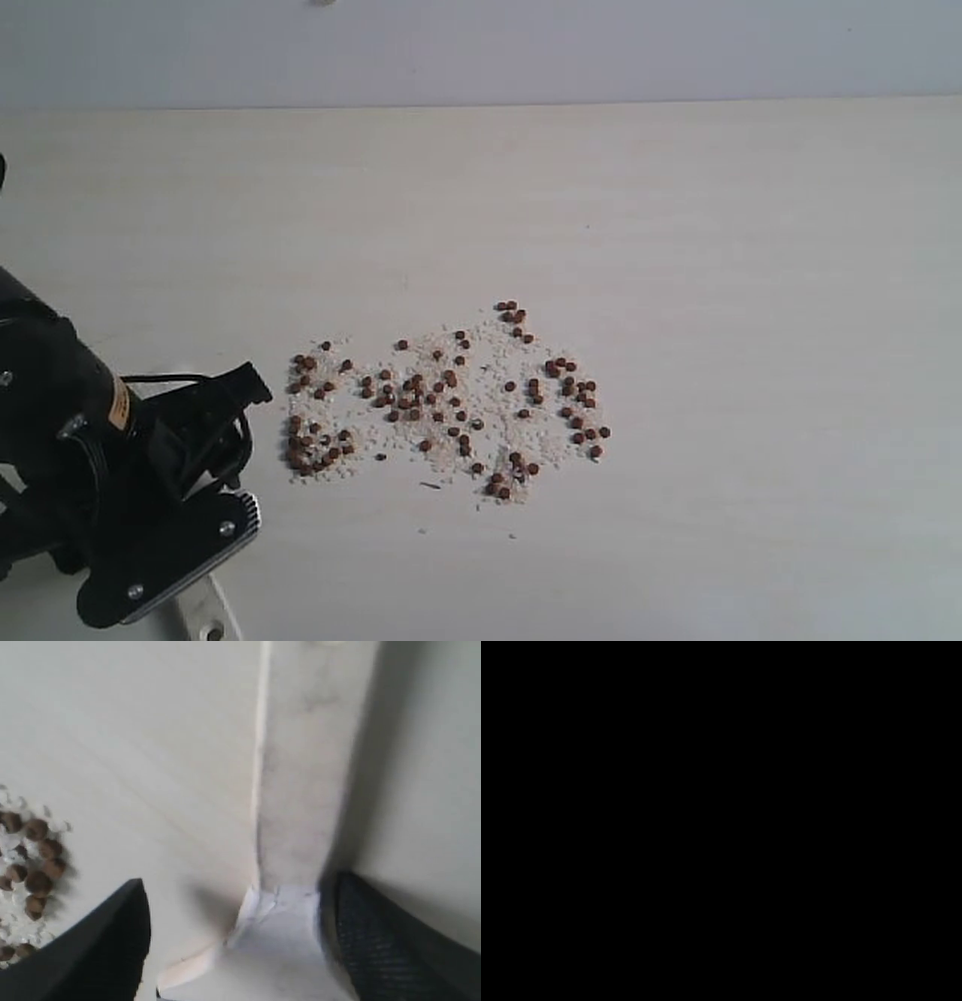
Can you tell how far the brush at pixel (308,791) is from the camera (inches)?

4.0

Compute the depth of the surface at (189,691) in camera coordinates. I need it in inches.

4.0

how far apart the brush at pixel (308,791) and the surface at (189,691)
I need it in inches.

1.7

